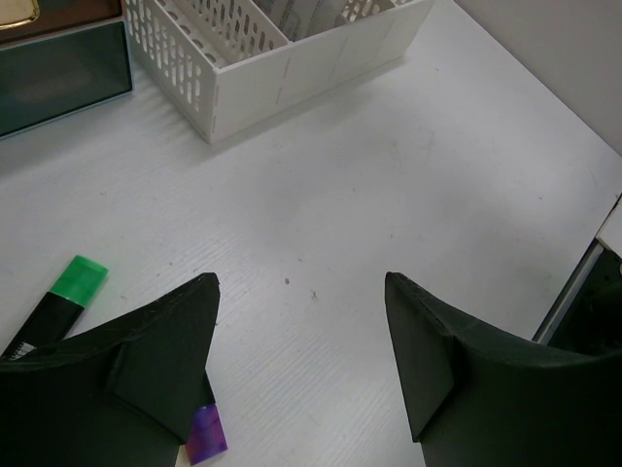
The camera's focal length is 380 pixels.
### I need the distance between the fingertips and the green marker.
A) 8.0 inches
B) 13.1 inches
A

